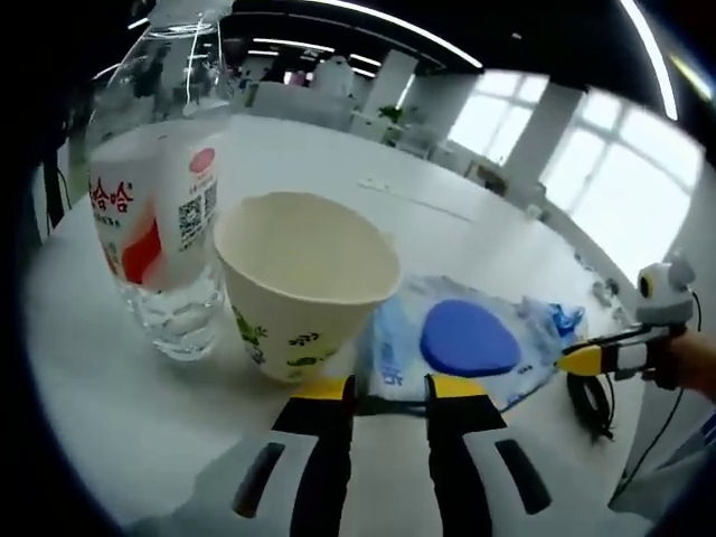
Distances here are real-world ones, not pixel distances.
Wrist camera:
[request] Please estimate how far the point at (201, 300) lies from the point at (435, 367).
[reply] 144 mm
[request] Relative to the point at (435, 367), how far back does the point at (450, 256) sit?
[reply] 151 mm
[request] does the point at (535, 389) sit further than 100 mm away from the lens
Write 1 for yes and 0 for no.
[reply] 1
[request] Which of these two is further from the camera: the point at (201, 300), the point at (402, 231)?
[reply] the point at (402, 231)
[request] How far does the point at (396, 91) lie from the point of view of this shot?
[reply] 4039 mm
[request] Tell me the distance from the camera to the point at (370, 471).
[reply] 90 mm
[request] how far the point at (396, 91) from the point at (370, 471)
[reply] 5719 mm
[request] What's the as-the-crow-flies distance from the point at (535, 389) to the point at (402, 231)?
[reply] 245 mm
